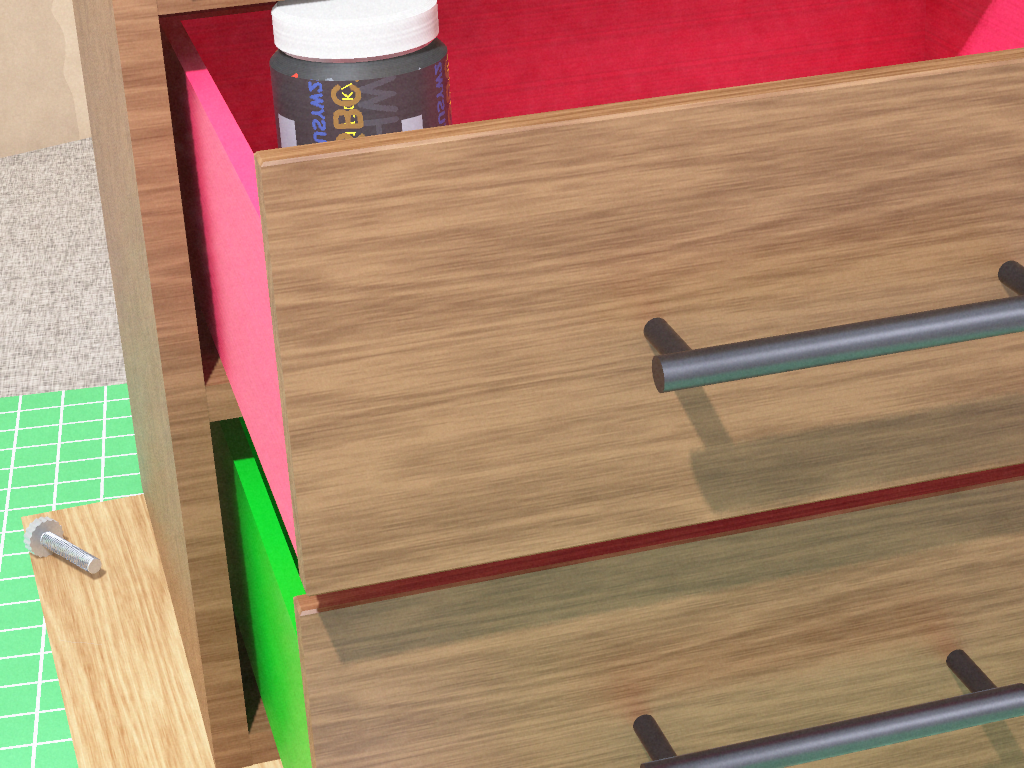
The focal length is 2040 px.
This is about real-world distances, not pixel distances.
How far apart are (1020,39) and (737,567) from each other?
27.0 cm

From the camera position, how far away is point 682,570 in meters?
0.67

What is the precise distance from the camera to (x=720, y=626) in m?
0.69

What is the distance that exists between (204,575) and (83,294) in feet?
7.86

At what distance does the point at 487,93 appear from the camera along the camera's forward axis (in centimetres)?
84.7

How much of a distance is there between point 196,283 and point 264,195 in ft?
0.91

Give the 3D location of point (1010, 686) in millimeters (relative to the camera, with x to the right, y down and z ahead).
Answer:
(169, 103, 693)

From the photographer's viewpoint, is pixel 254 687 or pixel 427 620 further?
pixel 254 687

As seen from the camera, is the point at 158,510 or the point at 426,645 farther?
the point at 158,510

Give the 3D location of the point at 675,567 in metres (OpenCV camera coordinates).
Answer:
(0.054, 0.060, 0.671)

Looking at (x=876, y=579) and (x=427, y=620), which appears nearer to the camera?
(x=427, y=620)

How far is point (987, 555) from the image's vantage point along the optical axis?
2.313 feet

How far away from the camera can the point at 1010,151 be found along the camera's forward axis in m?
0.62

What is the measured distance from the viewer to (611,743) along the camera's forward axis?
693 millimetres

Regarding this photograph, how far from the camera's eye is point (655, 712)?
2.272ft

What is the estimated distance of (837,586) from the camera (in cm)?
69.3

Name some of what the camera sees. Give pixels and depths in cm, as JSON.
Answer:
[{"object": "bolt", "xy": [52, 540], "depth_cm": 98.2}]

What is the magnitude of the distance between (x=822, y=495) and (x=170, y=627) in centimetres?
38.4
